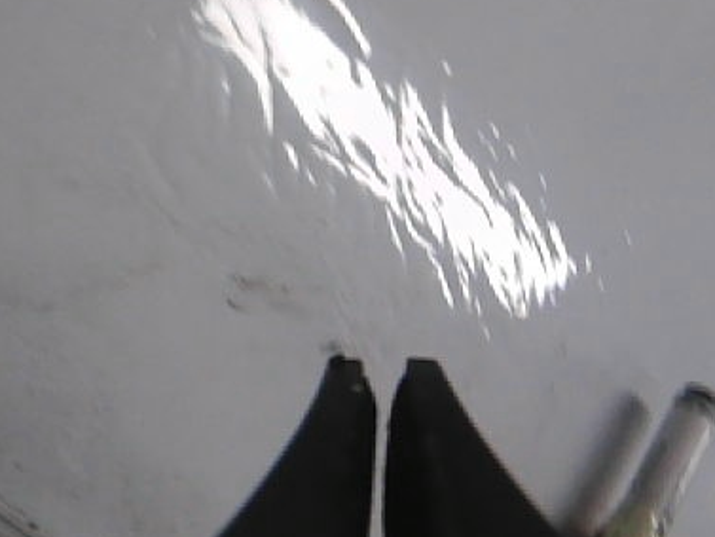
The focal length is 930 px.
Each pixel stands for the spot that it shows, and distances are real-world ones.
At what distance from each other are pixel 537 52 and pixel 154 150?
139 mm

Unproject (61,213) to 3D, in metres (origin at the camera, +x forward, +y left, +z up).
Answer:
(0.226, 0.070, 0.013)

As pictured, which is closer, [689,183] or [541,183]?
[541,183]

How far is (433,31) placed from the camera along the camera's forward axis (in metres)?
0.286

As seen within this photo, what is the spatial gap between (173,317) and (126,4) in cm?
8.0

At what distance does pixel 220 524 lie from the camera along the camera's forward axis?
246mm

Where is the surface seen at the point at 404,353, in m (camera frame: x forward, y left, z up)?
(0.277, -0.014, -0.025)

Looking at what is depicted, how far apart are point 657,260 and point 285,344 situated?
15.0cm

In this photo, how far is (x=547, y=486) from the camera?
303mm

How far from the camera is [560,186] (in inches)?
12.25

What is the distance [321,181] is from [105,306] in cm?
6.9

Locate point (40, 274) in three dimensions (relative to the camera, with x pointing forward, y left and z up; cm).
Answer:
(22.4, 7.4, -0.1)

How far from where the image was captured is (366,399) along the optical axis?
0.106 m

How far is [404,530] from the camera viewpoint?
0.101m

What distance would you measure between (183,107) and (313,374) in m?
0.080

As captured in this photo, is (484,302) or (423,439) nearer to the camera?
(423,439)

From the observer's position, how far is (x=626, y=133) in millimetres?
329

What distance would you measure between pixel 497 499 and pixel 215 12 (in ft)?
0.632

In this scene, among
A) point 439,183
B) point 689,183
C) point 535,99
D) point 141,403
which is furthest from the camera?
point 689,183

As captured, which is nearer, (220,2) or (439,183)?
(220,2)

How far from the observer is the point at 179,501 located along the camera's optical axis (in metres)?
0.241

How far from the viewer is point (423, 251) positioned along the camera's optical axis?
0.923ft

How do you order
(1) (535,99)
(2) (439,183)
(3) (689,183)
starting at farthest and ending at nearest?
(3) (689,183) → (1) (535,99) → (2) (439,183)
